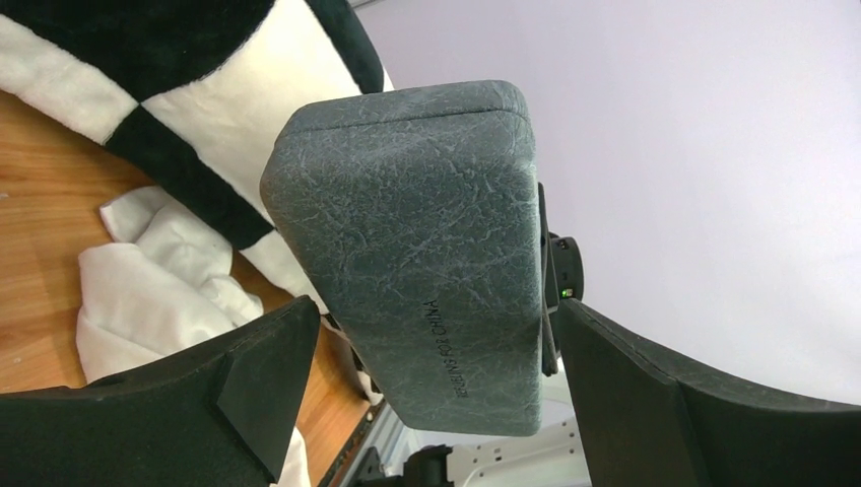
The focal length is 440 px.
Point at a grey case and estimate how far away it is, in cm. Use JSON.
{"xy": [399, 185], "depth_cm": 9.6}
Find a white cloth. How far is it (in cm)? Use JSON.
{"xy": [166, 299], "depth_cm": 29.7}
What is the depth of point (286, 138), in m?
0.107
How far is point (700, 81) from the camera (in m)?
0.739
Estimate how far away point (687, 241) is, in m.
0.773
